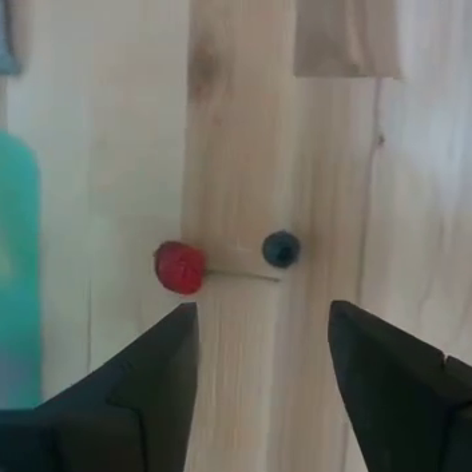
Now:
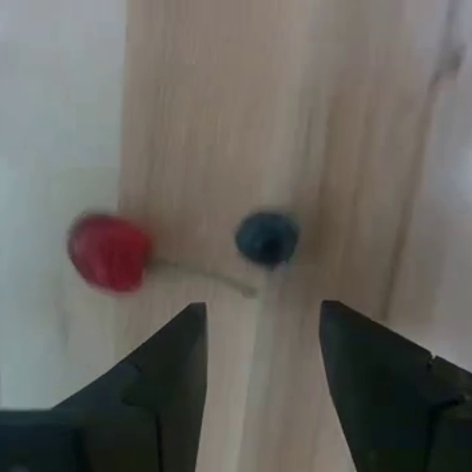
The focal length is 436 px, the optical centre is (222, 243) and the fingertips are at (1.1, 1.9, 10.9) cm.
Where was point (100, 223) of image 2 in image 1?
[173, 248]
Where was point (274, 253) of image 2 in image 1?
[286, 258]
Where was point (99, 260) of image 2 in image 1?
[175, 273]
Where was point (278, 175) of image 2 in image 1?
[284, 210]
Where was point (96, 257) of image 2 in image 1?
[173, 271]
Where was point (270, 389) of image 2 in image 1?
[289, 354]
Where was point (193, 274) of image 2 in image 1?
[232, 277]
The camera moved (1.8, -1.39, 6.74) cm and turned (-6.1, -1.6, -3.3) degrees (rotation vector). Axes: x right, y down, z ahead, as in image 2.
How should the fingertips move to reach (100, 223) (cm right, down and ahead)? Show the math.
Match in image 1: (173, 248)
Lens distortion: small
Without the rotation = (173, 248) rotated by (6.1, 1.6, 3.3) degrees = (186, 199)
Disparity in x = 186 − 100 = 86 px
Pixels from centre = 186 − 222 = -36 px
Depth = (focal length × move right − pixels from centre × move ahead) / disparity = (436 × 1.8 − (-36) × 6.74) / 86 = (784.8 − (-242.64)) / 86 = 1027.44 / 86 = 11.9 cm
Right of the camera = (x − centre x) × depth / focal length = (100 − 222) × 11.9 / 436 = -3.3 cm
Down from the camera = (y − centre y) × depth / focal length = (223 − 243) × 11.9 / 436 = -0.5 cm
Offset = (right, down, depth) − fingertips = (-3.3, -0.5, 11.9) − (1.1, 1.9, 10.9) = (-4.4, -2.4, 1.0) cm
Between the fingers? no
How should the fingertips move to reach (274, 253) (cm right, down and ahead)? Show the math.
Match in image 1: (286, 258)
Lens distortion: small
Without the rotation = (286, 258) rotated by (6.1, 1.6, 3.3) degrees = (299, 216)
Disparity in y = 216 − 253 = -37 px
Pixels from centre = 216 − 243 = -27 px
Depth = (focal length × move down − pixels from centre × move ahead) / disparity = (436 × (-1.39) − (-27) × 6.74) / (-37) = (-606.04 − (-181.98)) / (-37) = -424.06 / (-37) = 11.5 cm
Right of the camera = (x − centre x) × depth / focal length = (274 − 222) × 11.5 / 436 = 1.4 cm
Down from the camera = (y − centre y) × depth / focal length = (253 − 243) × 11.5 / 436 = 0.3 cm
Offset = (right, down, depth) − fingertips = (1.4, 0.3, 11.5) − (1.1, 1.9, 10.9) = (0.3, -1.6, 0.6) cm
Between the fingers? maybe
